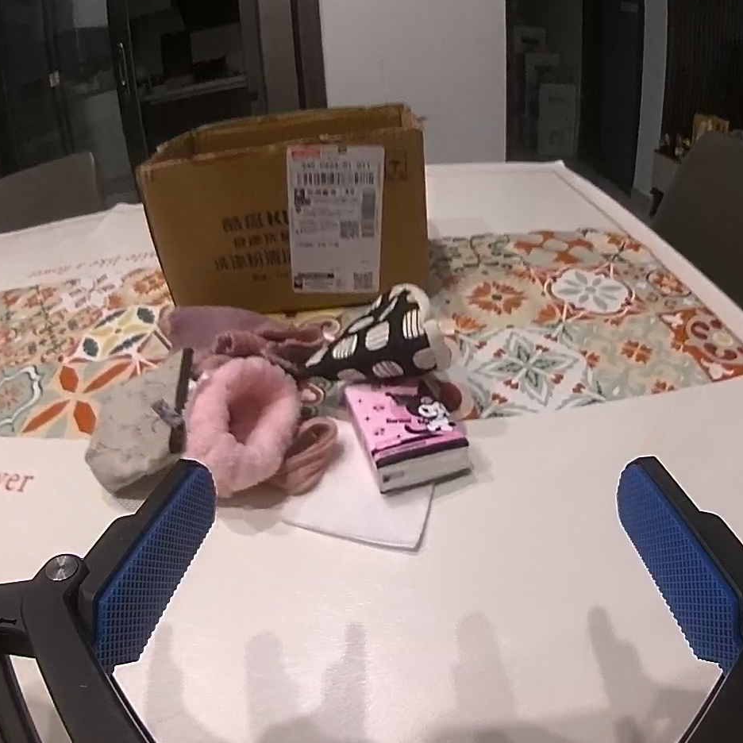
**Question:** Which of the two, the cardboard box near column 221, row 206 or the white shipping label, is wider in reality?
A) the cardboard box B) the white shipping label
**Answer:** A) the cardboard box

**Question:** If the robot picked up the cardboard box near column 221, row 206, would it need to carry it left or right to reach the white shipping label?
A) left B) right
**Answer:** B) right

